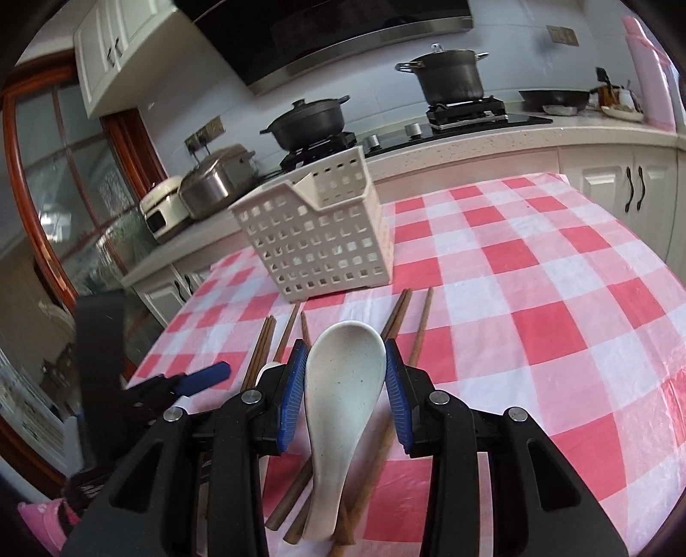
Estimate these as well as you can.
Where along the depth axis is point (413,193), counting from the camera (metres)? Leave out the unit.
0.501
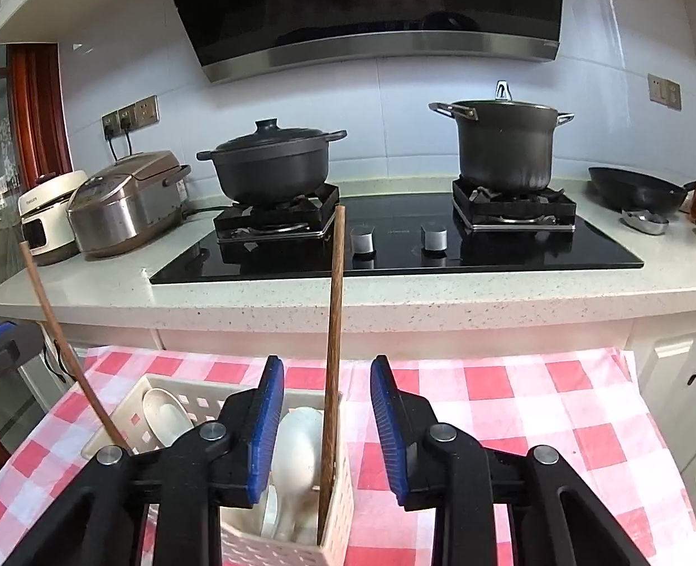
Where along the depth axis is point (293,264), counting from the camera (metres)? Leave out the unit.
0.504
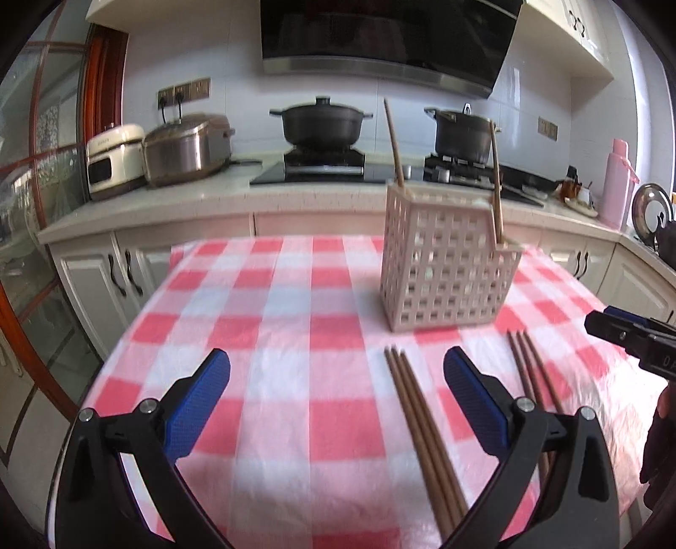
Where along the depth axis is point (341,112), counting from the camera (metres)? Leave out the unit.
0.575
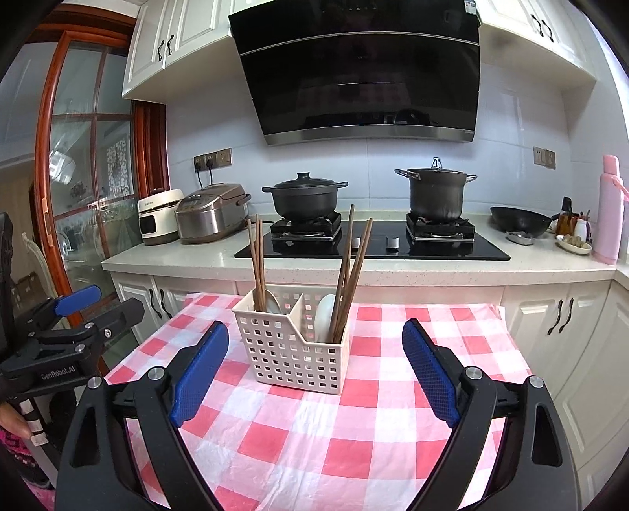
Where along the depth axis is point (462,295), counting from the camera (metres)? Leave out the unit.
0.511
